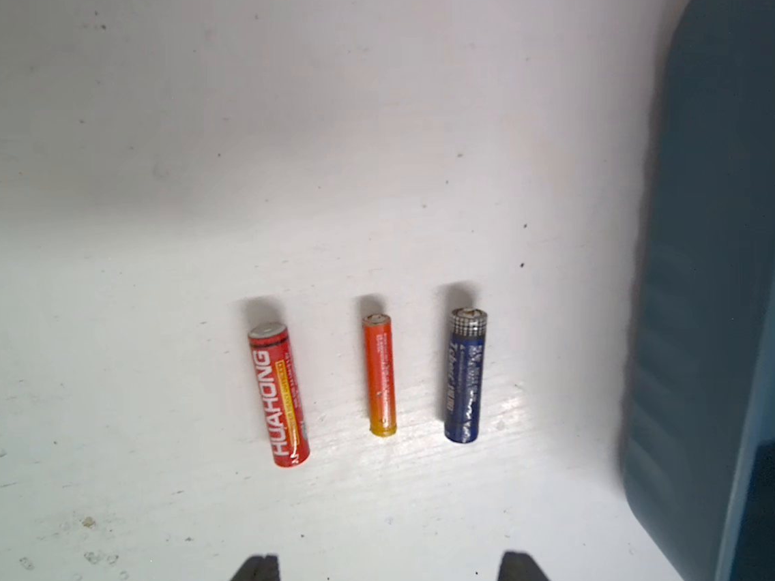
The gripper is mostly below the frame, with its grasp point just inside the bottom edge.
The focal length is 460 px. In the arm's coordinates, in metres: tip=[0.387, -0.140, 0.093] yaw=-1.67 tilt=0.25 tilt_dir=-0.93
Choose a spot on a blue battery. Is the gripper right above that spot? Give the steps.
Blue battery: at (466, 346)
Where the gripper would land: (354, 392)
Gap right in the picture ~ 0.039 m
Gap up in the picture ~ 0.019 m
Picture right, in the arm's axes = (cos(yaw), sin(yaw)) = (cos(-1.67), sin(-1.67)) = (-0.099, -0.995)
Picture up, in the arm's axes = (-sin(yaw), cos(yaw)) = (0.995, -0.099)
Move = gap right * picture right + gap up * picture up = 0.039 * (-0.099, -0.995) + 0.019 * (0.995, -0.099) = (0.015, -0.041) m
New position = tip + move = (0.387, -0.140) + (0.015, -0.041) = (0.402, -0.181) m
Length of the move = sqrt(0.015**2 + (-0.041)**2) = 0.044 m
Lined up (within 0.02 m)? 0.044 >= 0.02, so no
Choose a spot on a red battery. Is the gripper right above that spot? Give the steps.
Red battery: at (271, 344)
Where the gripper would land: (354, 392)
Gap right in the picture ~ -0.028 m
Gap up in the picture ~ 0.025 m
Picture right, in the arm's axes = (cos(yaw), sin(yaw)) = (cos(-1.67), sin(-1.67)) = (-0.099, -0.995)
Picture up, in the arm's axes = (-sin(yaw), cos(yaw)) = (0.995, -0.099)
Move = gap right * picture right + gap up * picture up = -0.028 * (-0.099, -0.995) + 0.025 * (0.995, -0.099) = (0.028, 0.025) m
New position = tip + move = (0.387, -0.140) + (0.028, 0.025) = (0.415, -0.115) m
Length of the move = sqrt(0.028**2 + 0.025**2) = 0.038 m
Lined up (within 0.02 m)? 0.038 >= 0.02, so no
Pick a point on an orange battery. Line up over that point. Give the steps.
Orange battery: at (375, 324)
Where the gripper would land: (354, 392)
Gap right in the picture ~ 0.007 m
Gap up in the picture ~ 0.028 m
Picture right, in the arm's axes = (cos(yaw), sin(yaw)) = (cos(-1.67), sin(-1.67)) = (-0.099, -0.995)
Picture up, in the arm's axes = (-sin(yaw), cos(yaw)) = (0.995, -0.099)
Move = gap right * picture right + gap up * picture up = 0.007 * (-0.099, -0.995) + 0.028 * (0.995, -0.099) = (0.027, -0.010) m
New position = tip + move = (0.387, -0.140) + (0.027, -0.010) = (0.414, -0.150) m
Length of the move = sqrt(0.027**2 + (-0.010)**2) = 0.029 m
Already lined up (within 0.02 m)? 0.029 >= 0.02, so no
